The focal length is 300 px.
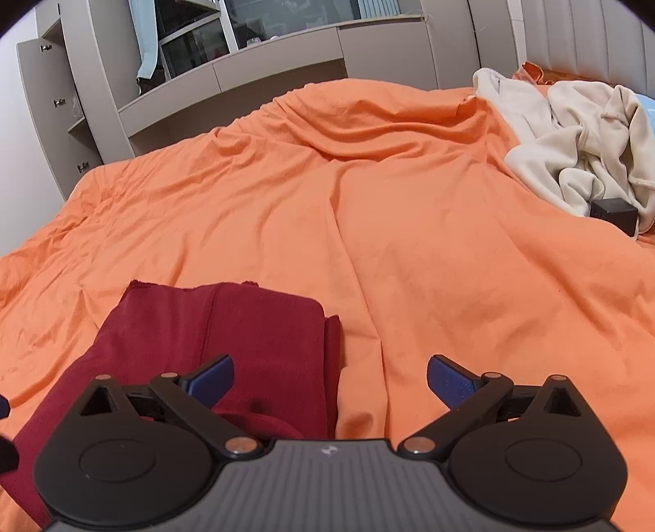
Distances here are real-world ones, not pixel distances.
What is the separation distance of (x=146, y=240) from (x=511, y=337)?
0.606 meters

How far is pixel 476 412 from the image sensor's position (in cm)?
6.7

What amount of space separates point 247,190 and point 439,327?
0.454 meters

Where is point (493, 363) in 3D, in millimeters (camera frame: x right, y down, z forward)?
(112, 55, 182)

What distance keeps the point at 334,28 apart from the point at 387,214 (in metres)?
1.487

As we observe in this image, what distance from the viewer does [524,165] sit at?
1.053 ft

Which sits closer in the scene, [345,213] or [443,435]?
[443,435]

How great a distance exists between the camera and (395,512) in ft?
0.123

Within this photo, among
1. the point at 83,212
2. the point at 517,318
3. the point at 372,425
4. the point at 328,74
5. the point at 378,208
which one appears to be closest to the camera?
the point at 372,425

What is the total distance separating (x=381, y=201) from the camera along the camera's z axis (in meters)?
0.347

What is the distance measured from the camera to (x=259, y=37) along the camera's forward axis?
172.4 centimetres

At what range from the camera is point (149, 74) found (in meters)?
1.331

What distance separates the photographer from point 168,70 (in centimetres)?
160.8

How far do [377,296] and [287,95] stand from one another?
2.239ft

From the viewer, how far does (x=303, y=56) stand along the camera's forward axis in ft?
4.093

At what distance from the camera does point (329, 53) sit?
123.6cm

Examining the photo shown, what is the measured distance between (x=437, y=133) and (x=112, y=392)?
2.005ft

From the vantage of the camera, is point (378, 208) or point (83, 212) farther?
point (83, 212)

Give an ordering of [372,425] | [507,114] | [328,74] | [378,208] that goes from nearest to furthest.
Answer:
1. [372,425]
2. [378,208]
3. [507,114]
4. [328,74]

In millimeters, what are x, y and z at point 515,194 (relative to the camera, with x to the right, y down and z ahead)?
(212, -103, 290)

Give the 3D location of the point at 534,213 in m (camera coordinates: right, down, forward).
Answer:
(0.209, -0.072, 0.254)

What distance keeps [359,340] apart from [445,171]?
0.959 feet

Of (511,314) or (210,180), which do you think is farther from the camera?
(210,180)
